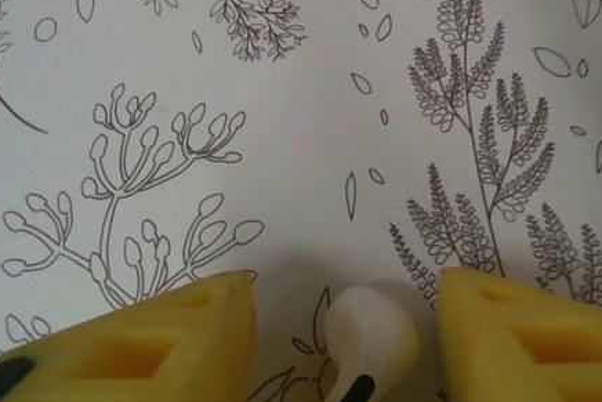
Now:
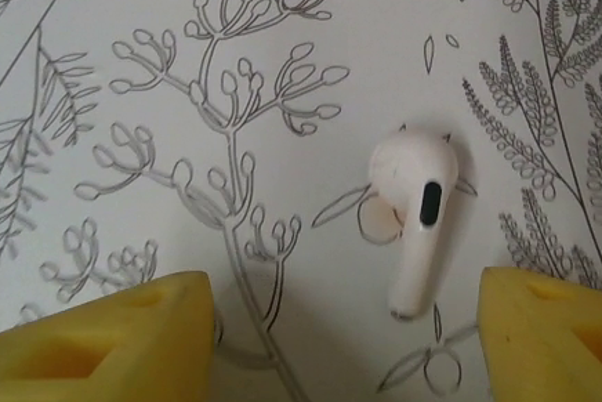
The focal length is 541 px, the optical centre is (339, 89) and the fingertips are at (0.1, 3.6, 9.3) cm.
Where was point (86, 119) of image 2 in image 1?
out of view
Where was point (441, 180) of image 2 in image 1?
[375, 373]
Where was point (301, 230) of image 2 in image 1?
out of view
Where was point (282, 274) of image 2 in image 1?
out of view
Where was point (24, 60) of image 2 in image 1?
out of view
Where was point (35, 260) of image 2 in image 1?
out of view
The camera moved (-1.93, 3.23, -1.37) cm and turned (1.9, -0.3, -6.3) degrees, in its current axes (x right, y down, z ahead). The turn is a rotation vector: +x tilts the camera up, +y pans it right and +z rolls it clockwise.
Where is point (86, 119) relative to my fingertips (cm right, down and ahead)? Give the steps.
In image 1: out of view, so can't triangulate
Estimated depth ≈ 11.6 cm
Right of the camera = (x - centre x) · depth / focal length = (86 - 339) · 11.6 / 541 = -5.4 cm
Down from the camera = (y - centre y) · depth / focal length = (119 - 89) · 11.6 / 541 = 0.6 cm
From the fingertips = (right, down, depth) - fingertips = (-5.4, 0.6, 11.6) - (0.1, 3.6, 9.3) = (-5.5, -3.0, 2.3) cm
Between the fingers? no
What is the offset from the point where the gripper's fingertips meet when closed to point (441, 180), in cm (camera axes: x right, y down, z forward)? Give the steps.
In image 1: (375, 373)
Lens distortion: small
Corrected for the turn = (375, 373) rotated by (-1.9, 0.3, 6.3) degrees = (346, 399)
Parallax in y = 399 - 180 = 219 px
Pixels from centre = 399 - 89 = 310 px
Depth = (focal length · move down - pixels from centre · move ahead) / parallax = (541 · 3.23 - 310 · (-1.37)) / 219 = (1747.43 - (-424.7)) / 219 = 2172.13 / 219 = 9.9 cm
Right of the camera = (x - centre x) · depth / focal length = (441 - 339) · 9.9 / 541 = 1.9 cm
Down from the camera = (y - centre y) · depth / focal length = (180 - 89) · 9.9 / 541 = 1.7 cm
From the fingertips = (right, down, depth) - fingertips = (1.9, 1.7, 9.9) - (0.1, 3.6, 9.3) = (1.8, -1.9, 0.6) cm
Between the fingers? maybe
